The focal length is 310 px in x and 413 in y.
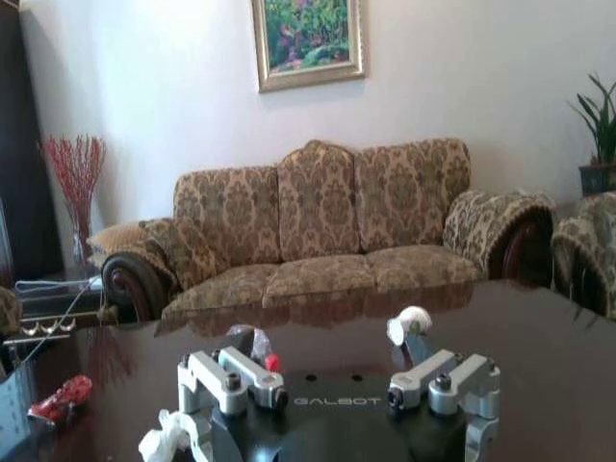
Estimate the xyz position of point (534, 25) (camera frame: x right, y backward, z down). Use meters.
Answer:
(1.609, -2.223, -1.134)

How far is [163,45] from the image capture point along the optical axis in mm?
2430

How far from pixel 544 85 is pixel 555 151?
376 mm

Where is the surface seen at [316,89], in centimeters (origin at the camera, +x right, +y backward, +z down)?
(4.3, -239.9, -84.2)

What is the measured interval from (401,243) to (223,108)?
5.105 feet

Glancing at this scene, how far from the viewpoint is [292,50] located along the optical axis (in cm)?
236.5

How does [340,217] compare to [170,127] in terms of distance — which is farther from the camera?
[170,127]

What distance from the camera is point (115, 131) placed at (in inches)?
99.28

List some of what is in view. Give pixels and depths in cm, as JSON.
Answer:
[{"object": "white paper", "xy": [166, 435], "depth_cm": 50.6}]

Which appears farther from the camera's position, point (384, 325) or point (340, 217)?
point (340, 217)

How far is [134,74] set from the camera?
2468 millimetres

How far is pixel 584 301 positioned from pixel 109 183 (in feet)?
10.38

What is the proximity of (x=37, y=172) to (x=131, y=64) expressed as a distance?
1000 millimetres

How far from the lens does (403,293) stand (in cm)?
112.9

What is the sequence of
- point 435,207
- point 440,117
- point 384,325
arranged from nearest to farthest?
1. point 384,325
2. point 435,207
3. point 440,117

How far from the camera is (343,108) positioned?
2394 millimetres

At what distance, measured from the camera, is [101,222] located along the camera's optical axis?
101.87 inches

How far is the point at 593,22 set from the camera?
2187 mm
